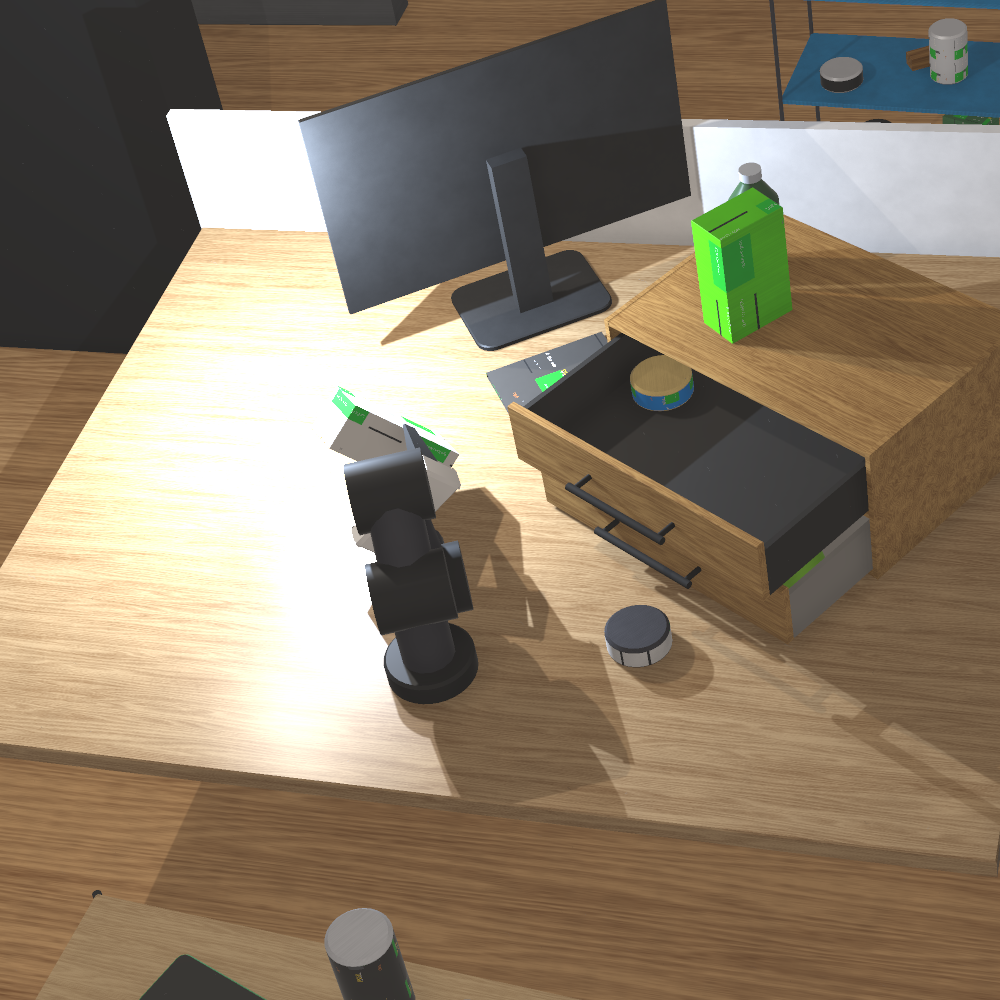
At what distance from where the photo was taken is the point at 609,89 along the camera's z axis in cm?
325.3

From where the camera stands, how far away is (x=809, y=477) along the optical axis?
9.493 feet

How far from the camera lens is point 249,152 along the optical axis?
3.620 metres

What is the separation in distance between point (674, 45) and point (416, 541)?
3.101 m

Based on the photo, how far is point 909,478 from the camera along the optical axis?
112.11 inches

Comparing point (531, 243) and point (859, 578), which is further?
point (531, 243)

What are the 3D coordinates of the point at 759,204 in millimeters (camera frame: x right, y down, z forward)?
(335, -381, 2882)

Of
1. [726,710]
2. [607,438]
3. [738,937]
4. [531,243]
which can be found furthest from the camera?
[738,937]

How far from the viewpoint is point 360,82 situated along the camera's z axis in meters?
5.715

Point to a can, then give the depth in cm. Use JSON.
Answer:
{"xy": [661, 383], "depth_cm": 302.4}

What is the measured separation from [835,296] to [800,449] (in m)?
0.221

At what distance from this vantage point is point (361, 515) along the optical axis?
2.789m

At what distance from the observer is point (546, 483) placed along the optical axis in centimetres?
307.0

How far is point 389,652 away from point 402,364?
63.4 centimetres

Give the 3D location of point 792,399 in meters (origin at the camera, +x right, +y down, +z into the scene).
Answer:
(0.374, -0.128, 2.854)

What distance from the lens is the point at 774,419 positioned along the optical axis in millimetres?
2986

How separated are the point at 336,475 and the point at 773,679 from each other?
30.02 inches

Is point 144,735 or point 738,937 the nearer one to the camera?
point 144,735
